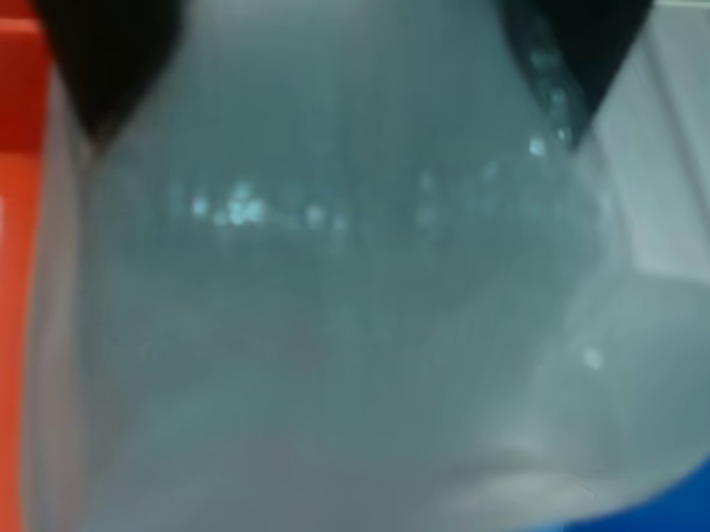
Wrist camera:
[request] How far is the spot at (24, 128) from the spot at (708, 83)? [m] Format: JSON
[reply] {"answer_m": 0.291}
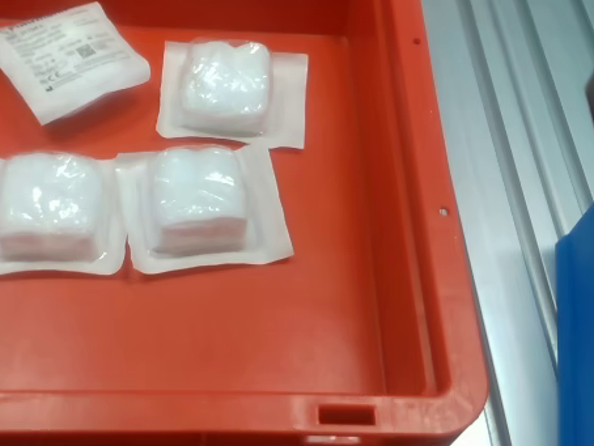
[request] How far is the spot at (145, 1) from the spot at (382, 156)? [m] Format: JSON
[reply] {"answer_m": 0.178}
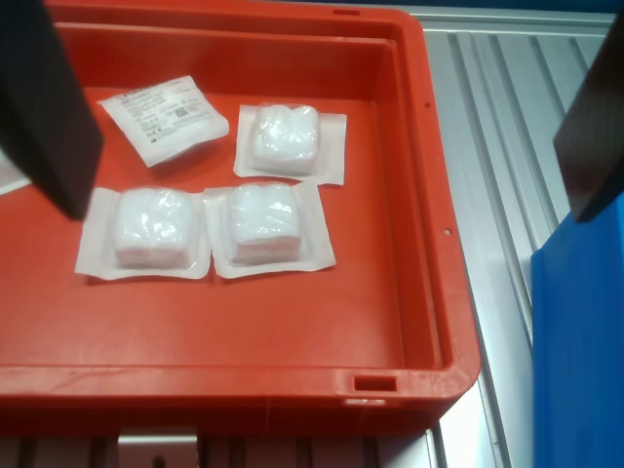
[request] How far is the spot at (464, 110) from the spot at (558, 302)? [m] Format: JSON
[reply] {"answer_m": 0.202}
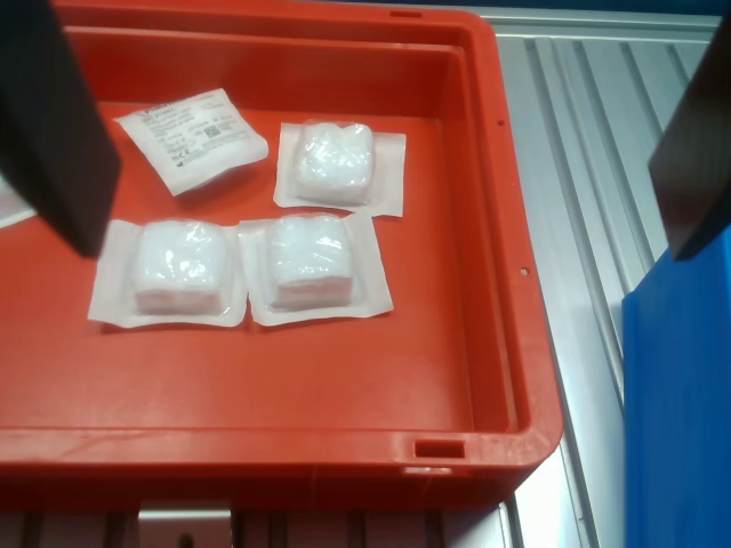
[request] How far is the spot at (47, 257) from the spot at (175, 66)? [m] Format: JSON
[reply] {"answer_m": 0.149}
